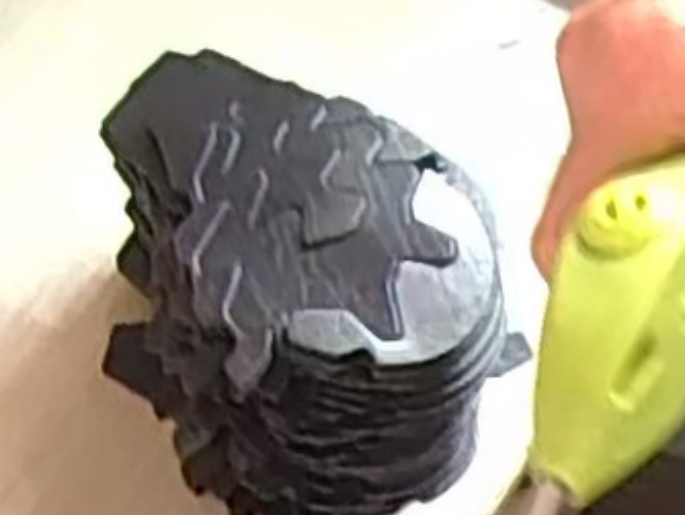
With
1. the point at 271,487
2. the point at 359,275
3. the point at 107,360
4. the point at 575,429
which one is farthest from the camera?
the point at 107,360

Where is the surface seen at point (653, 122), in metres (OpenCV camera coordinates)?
(0.061, -0.027, 0.288)

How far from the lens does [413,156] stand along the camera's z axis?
20.36 inches

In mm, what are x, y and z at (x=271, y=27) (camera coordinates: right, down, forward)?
(-36, -117, 736)

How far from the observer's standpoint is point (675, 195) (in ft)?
0.91

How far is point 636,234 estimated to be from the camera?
10.72 inches

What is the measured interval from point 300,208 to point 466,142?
0.739ft

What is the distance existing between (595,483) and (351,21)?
19.53 inches

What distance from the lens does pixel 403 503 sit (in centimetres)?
56.8

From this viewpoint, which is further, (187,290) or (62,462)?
(62,462)

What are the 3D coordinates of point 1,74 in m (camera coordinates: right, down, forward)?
(-0.171, -0.092, 0.715)

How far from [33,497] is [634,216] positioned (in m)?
0.36

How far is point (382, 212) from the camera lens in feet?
1.66

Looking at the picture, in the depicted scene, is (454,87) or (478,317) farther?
(454,87)

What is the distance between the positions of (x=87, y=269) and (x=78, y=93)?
0.12 metres

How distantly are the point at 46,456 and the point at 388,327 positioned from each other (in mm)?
182

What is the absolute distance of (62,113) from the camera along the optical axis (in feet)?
2.31

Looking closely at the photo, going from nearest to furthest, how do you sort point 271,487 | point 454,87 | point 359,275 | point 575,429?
point 575,429 < point 359,275 < point 271,487 < point 454,87

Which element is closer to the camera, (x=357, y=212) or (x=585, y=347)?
(x=585, y=347)

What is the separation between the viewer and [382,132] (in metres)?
0.52

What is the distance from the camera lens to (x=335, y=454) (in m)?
0.54

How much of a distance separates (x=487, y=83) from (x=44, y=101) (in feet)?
0.72

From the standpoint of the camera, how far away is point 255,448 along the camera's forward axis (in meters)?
0.52
